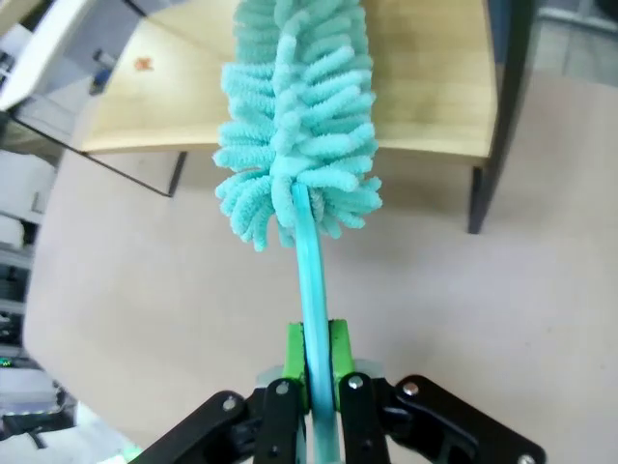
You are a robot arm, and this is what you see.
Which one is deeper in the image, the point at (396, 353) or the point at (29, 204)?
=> the point at (29, 204)
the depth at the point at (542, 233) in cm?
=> 29.4cm
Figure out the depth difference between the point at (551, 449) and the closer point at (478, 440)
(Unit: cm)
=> 16.5cm
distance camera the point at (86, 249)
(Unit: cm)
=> 52.0cm
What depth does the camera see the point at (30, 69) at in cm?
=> 99.4cm
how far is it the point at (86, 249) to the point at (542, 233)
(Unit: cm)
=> 66.1cm
